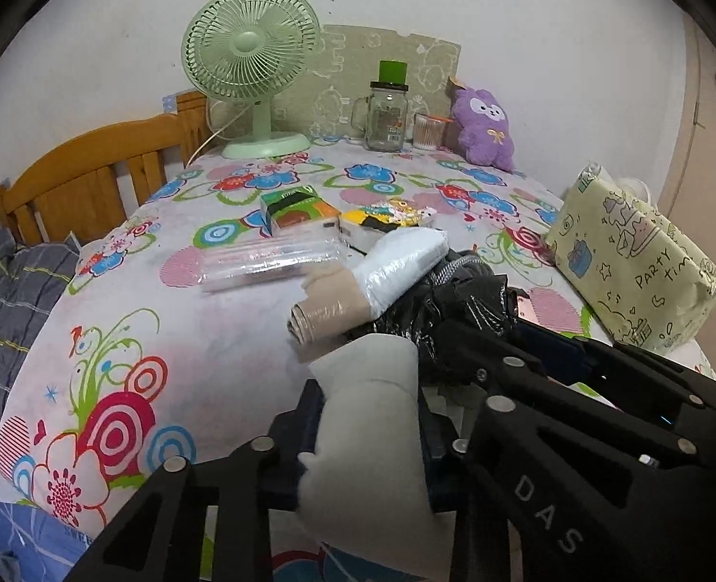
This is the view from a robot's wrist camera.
Question: distance camera the grey roll at pixel [372, 409]
Reply in plain English.
Answer: 8.1 cm from the camera.

Question: distance camera the spot at pixel [335, 289]
Reply in plain English.
Answer: 13.5 cm from the camera.

Question: distance camera the spot at pixel [363, 65]
Reply in plain English.
Answer: 51.1 cm from the camera.

Question: distance camera the spot at pixel [585, 355]
Reply in plain English.
Answer: 9.1 cm from the camera.

Question: distance camera the spot at pixel [355, 482]
Reply in plain English.
Answer: 6.2 cm from the camera.

Question: distance camera the spot at pixel [190, 90]
Reply in plain English.
Answer: 45.9 cm from the camera.

Question: Depth estimate for the spot at pixel [163, 407], please. Reply in plain English.
Answer: The camera is 11.6 cm from the spot at pixel [163, 407].

Question: distance camera the spot at pixel [590, 229]
Reply in plain English.
Answer: Looks like 19.2 cm.

